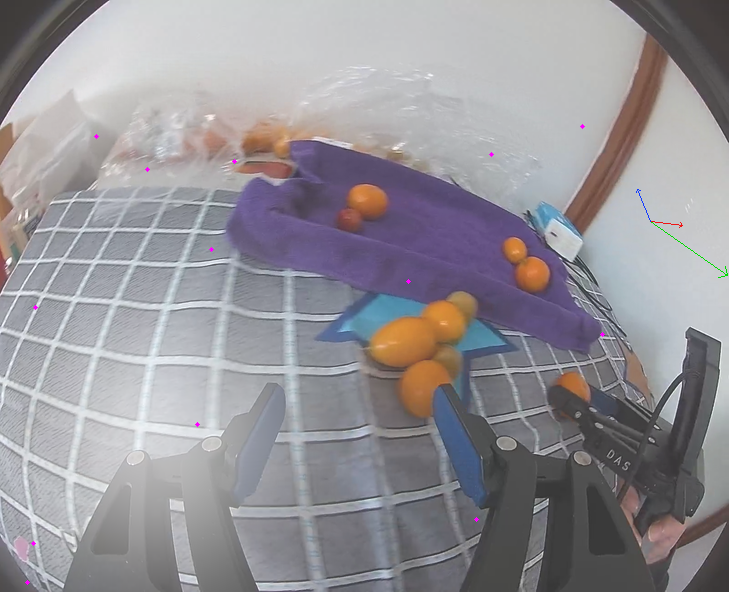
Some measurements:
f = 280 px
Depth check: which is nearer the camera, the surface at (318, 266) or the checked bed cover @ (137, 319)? the checked bed cover @ (137, 319)
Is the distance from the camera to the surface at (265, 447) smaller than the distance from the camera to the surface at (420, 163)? yes
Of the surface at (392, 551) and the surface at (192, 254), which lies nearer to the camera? the surface at (392, 551)
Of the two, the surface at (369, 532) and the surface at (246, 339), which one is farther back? the surface at (246, 339)
